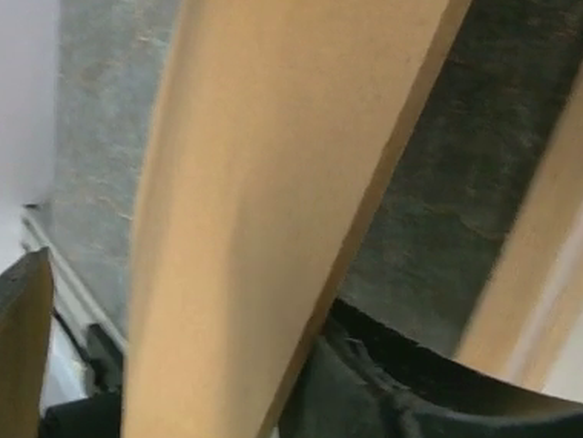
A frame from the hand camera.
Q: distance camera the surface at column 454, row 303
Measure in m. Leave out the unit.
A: 0.25
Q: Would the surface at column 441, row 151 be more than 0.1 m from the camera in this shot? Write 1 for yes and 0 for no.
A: 1
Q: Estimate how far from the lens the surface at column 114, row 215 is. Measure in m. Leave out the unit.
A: 0.48
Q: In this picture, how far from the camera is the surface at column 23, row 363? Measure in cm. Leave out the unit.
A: 11
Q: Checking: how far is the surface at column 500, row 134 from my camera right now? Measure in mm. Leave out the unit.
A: 225
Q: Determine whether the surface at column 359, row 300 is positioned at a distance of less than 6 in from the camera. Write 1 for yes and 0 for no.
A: 0
